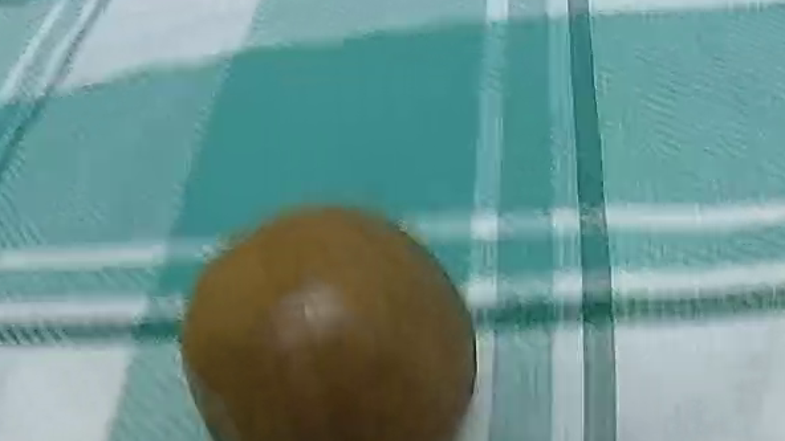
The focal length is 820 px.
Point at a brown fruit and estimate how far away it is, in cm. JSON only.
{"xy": [328, 375], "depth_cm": 11.1}
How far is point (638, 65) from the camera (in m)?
0.194
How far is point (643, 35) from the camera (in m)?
0.201
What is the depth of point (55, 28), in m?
0.260
